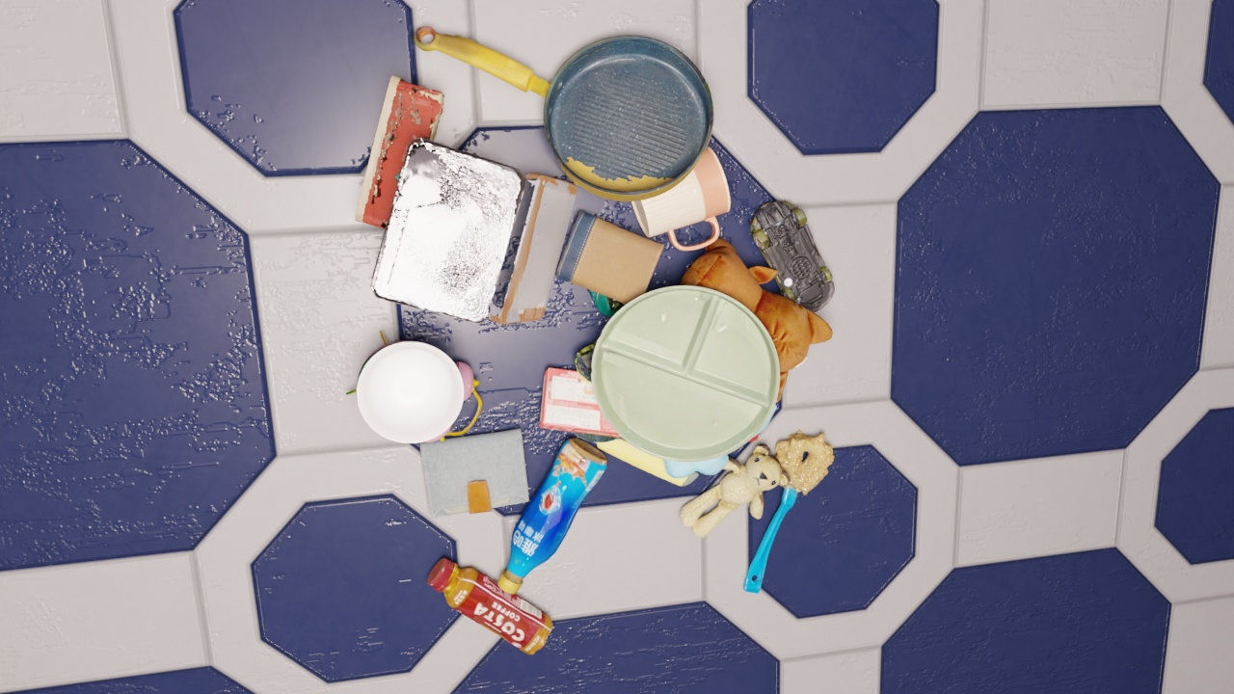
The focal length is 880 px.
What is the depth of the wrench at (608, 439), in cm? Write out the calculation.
Opposite edges: (578, 438), (754, 440)
Actual span across the line of sight ≈ 23.6 cm
Span in the image = √((754 - 578)² + (440 - 438)²) = 176 px
Distance from the camera = focal length · actual span / span in the image = 880 · 23.6 / 176 = 118.0 cm
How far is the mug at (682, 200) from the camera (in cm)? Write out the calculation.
Opposite edges: (644, 234), (725, 175)
Actual span across the line of sight ≈ 12.4 cm
Span in the image = √((725 - 644)² + (234 - 175)²) = 100 px
Distance from the camera = focal length · actual span / span in the image = 880 · 12.4 / 100 = 109.1 cm
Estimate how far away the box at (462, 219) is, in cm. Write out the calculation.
Opposite edges: (389, 214), (558, 262)
Actual span across the line of sight ≈ 19.7 cm
Span in the image = √((558 - 389)² + (262 - 214)²) = 176 px
Distance from the camera = focal length · actual span / span in the image = 880 · 19.7 / 176 = 98.5 cm
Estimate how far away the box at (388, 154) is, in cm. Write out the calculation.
Opposite edges: (418, 84), (379, 227)
Actual span across the line of sight ≈ 17.0 cm
Span in the image = √((418 - 379)² + (227 - 84)²) = 148 px
Distance from the camera = focal length · actual span / span in the image = 880 · 17.0 / 148 = 101.1 cm
